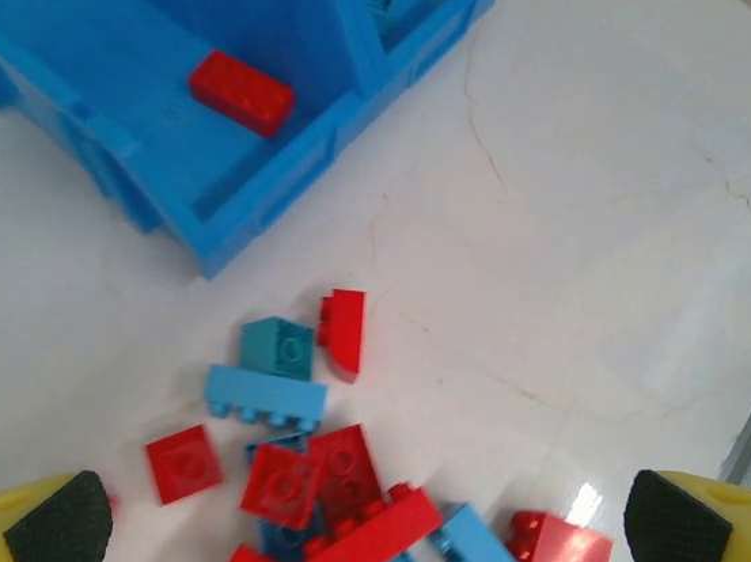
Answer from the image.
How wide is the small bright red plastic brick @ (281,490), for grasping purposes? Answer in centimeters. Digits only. 3
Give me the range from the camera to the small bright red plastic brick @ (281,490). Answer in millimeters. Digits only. 253
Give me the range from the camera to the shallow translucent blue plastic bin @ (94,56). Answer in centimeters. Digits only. 37
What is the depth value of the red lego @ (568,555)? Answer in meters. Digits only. 0.27
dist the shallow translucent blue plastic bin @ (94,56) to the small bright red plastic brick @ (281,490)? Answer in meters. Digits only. 0.32
